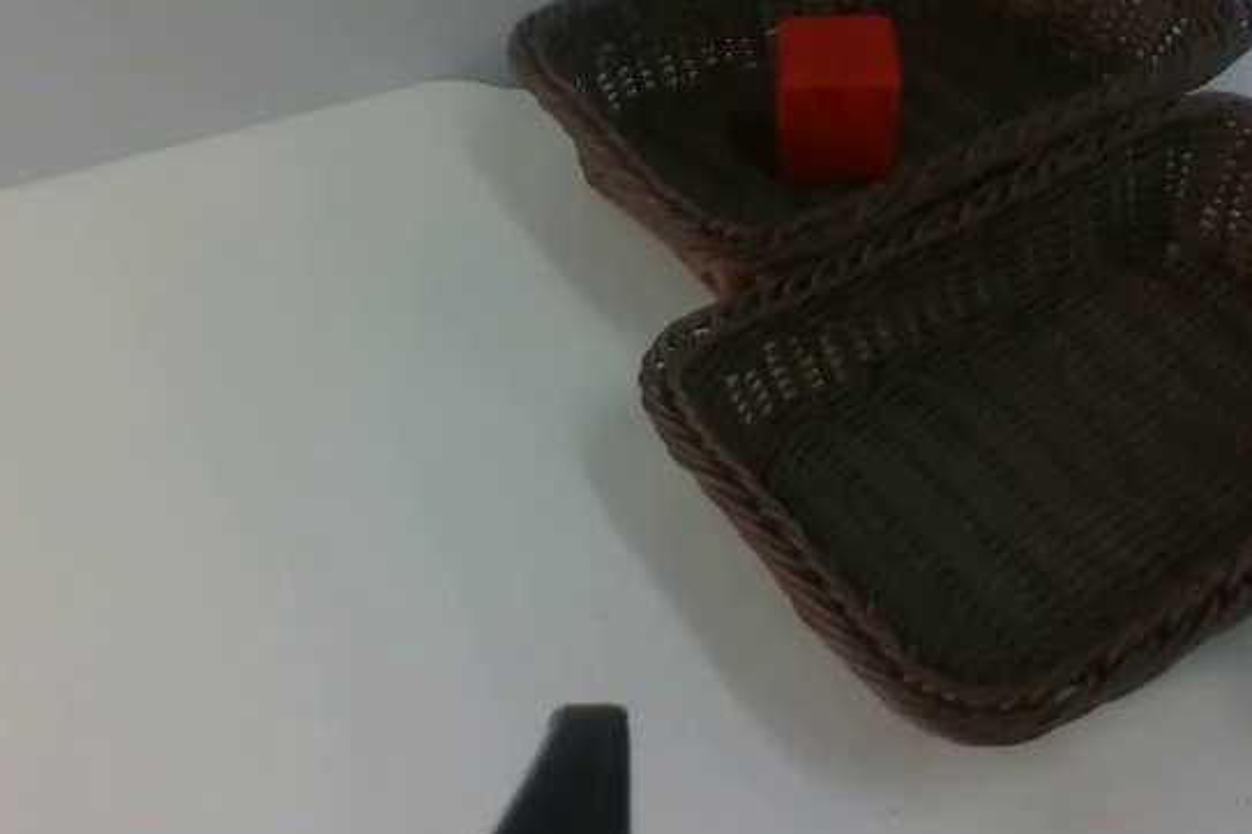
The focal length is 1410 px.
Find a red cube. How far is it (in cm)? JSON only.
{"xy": [835, 58], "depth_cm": 59.5}
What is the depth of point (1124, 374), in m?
0.55
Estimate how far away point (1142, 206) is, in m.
0.58
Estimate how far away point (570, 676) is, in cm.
49.2
